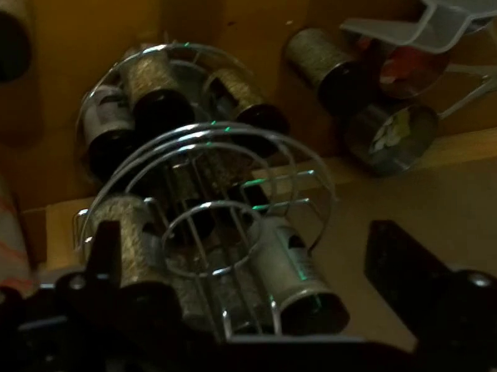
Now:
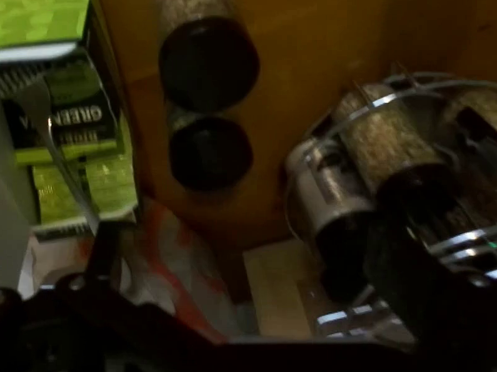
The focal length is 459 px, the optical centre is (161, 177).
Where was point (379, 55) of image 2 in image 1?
[161, 28]
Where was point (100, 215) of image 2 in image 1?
out of view
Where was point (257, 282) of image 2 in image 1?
[52, 229]
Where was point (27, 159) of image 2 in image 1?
out of view
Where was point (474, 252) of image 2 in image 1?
[181, 138]
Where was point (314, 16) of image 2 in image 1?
out of view
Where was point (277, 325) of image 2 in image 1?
[62, 263]
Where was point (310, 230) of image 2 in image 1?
[84, 147]
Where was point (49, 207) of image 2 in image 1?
out of view
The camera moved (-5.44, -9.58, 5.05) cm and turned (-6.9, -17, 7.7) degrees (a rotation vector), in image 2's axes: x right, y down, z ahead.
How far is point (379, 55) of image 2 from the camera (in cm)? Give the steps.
Same point in image 1: (161, 28)
Lens distortion: small
Without the rotation = (161, 28) rotated by (6.9, 17, -7.7) degrees = (278, -52)
Shift in y = -52 - 55 = -107 px
Pixels from centre = -52 - 177 = -229 px
Depth = (focal length * move down - pixels from centre * move ahead) / shift = (459 * (-9.58) - (-229) * 5.05) / (-107) = (-4397.22 - (-1156.45)) / (-107) = -3240.77 / (-107) = 30.3 cm
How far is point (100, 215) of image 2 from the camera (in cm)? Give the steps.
Same point in image 1: out of view, so can't triangulate
Estimated depth ≈ 28.2 cm
